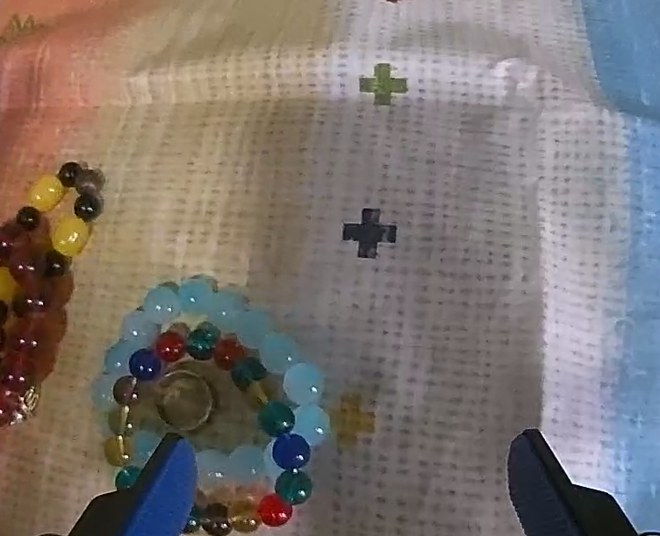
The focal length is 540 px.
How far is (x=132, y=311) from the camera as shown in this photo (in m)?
0.17

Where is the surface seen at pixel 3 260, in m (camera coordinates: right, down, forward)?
(-0.116, -0.005, 0.166)

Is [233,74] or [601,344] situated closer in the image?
[601,344]

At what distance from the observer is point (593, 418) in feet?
0.46

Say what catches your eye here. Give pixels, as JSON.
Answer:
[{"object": "small metal ring", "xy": [185, 397]}]

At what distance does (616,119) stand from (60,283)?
19.8 cm

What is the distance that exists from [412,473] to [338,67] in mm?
138

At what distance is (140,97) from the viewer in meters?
0.20

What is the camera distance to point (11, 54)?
0.21m

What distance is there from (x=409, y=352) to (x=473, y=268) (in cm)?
3.2

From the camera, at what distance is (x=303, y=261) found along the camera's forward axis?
6.49 inches

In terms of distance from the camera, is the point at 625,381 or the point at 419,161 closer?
the point at 625,381

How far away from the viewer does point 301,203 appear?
6.76 inches

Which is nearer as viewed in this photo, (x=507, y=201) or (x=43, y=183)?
(x=507, y=201)

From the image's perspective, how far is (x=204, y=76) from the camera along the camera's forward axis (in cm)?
19.2

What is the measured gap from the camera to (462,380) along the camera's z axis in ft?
0.48

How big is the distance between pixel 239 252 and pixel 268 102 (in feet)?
0.19

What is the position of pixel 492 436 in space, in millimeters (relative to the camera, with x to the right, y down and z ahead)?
(45, 46, 140)
